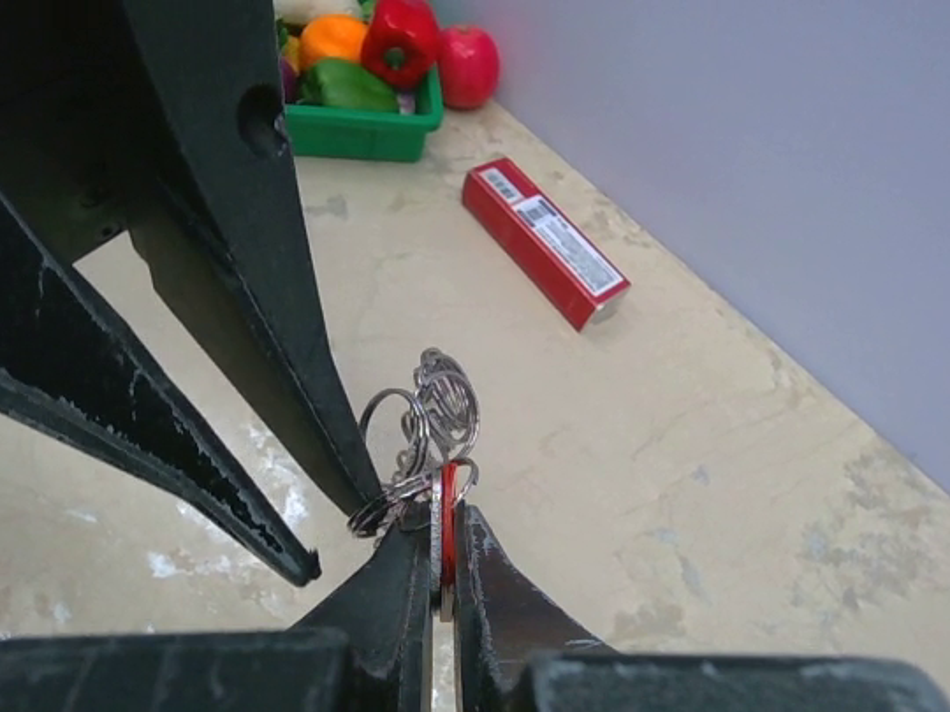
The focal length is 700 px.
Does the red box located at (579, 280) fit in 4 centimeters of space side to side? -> Nope.
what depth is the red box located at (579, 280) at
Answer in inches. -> 24.3 inches.
